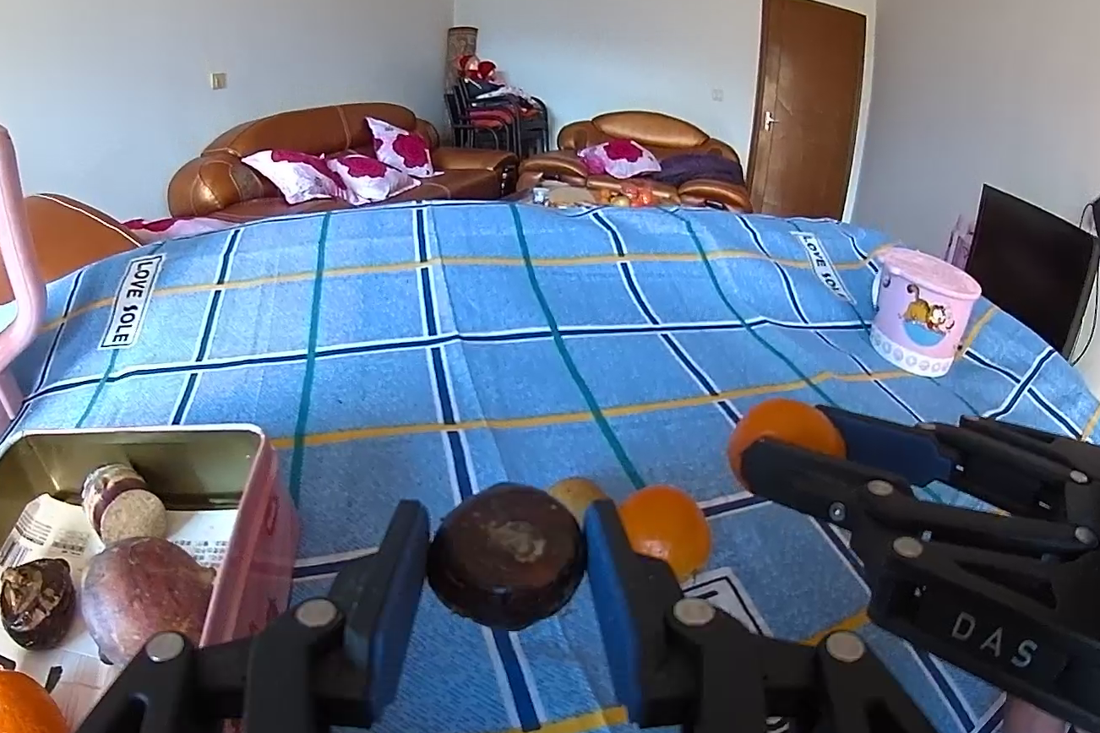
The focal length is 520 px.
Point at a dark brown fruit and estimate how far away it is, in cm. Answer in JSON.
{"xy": [508, 555], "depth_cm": 11.0}
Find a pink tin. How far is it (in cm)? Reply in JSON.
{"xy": [925, 296], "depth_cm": 30.3}
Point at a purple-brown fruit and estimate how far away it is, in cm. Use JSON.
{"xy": [141, 589], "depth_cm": 11.5}
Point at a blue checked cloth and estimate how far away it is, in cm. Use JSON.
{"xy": [432, 353], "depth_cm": 31.1}
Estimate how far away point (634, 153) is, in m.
3.12
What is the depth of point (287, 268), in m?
0.35
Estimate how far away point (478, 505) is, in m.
0.12
